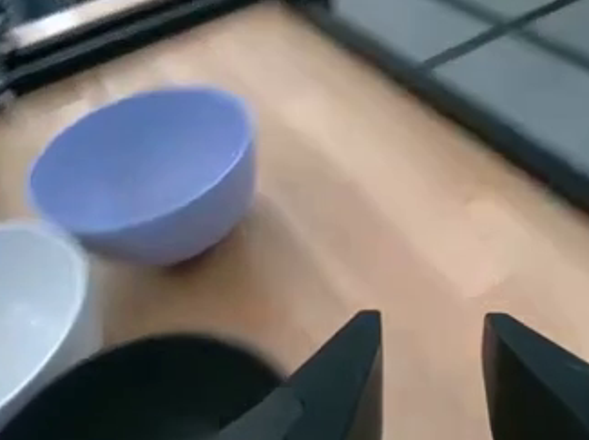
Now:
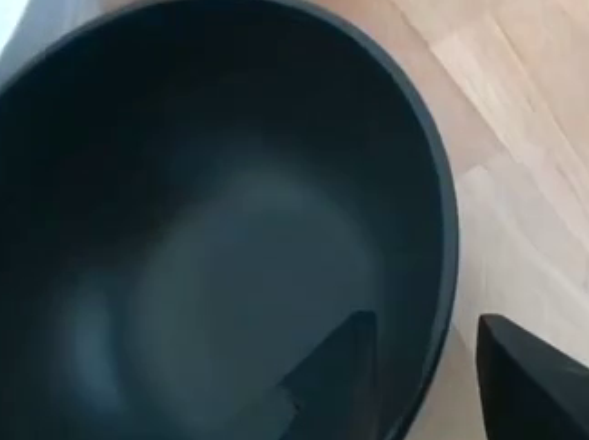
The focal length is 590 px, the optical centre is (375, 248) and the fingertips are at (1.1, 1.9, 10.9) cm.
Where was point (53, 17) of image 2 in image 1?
[77, 343]
